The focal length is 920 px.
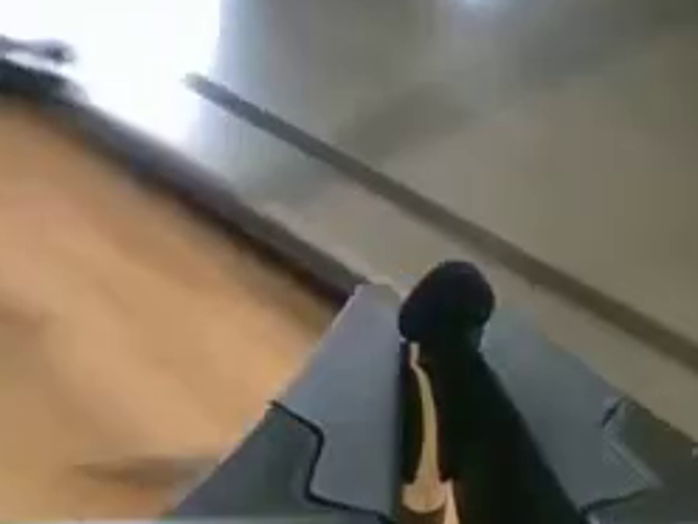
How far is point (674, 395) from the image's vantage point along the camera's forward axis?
1619 mm

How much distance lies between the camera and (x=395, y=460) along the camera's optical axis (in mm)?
67

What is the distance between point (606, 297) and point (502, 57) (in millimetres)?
1049

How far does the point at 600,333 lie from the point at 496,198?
45.0cm

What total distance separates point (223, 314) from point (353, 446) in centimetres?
42.3

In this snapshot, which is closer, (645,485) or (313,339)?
(645,485)

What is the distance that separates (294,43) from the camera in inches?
103.60

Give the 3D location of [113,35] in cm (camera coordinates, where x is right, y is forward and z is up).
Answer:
(-68.2, 261.3, 66.0)

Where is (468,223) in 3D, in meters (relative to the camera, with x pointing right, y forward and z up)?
(0.258, 1.979, 0.085)

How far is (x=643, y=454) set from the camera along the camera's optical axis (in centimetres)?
6.8

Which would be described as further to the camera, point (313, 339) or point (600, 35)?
point (600, 35)

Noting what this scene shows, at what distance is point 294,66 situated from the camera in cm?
251.6

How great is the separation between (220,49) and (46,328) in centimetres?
222.7

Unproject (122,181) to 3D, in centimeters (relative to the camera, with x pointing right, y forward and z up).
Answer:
(-14.2, 57.2, 5.1)

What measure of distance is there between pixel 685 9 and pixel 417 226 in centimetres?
160.8

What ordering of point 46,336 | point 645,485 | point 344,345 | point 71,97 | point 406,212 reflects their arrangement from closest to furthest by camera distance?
point 645,485
point 344,345
point 46,336
point 71,97
point 406,212

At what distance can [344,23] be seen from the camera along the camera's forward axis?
9.046 feet

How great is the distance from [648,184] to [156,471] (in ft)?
6.32

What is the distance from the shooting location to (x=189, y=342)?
0.47 m

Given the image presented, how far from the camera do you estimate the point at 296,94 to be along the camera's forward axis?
239.7 cm

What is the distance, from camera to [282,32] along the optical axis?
8.852ft

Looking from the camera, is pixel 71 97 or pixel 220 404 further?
pixel 71 97

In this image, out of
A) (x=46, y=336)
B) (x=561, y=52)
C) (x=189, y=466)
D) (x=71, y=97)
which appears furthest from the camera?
(x=561, y=52)
